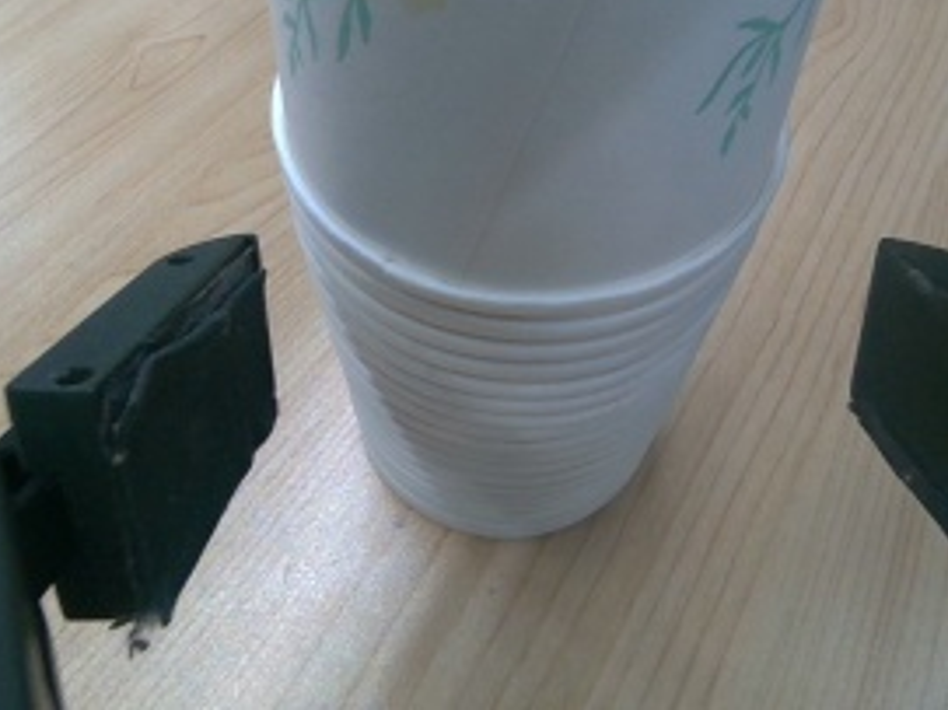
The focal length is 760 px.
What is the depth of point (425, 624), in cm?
15.9
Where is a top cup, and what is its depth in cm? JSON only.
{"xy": [547, 22], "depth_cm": 7.1}
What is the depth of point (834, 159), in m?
0.238
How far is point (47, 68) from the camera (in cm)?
24.3
